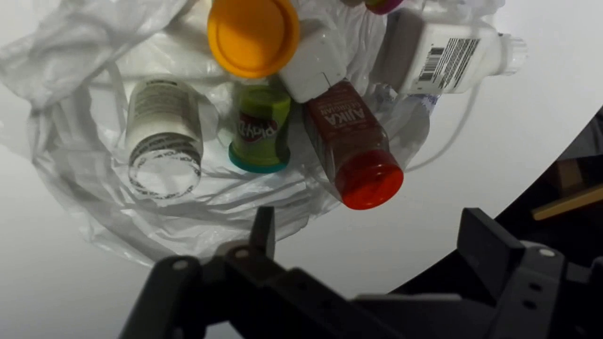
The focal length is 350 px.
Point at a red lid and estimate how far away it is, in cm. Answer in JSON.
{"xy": [369, 178], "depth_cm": 21.9}
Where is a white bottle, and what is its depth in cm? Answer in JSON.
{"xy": [444, 53], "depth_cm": 25.9}
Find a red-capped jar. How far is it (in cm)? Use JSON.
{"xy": [346, 132], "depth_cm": 23.7}
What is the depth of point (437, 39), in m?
0.249
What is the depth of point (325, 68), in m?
0.246
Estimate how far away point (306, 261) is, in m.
0.485
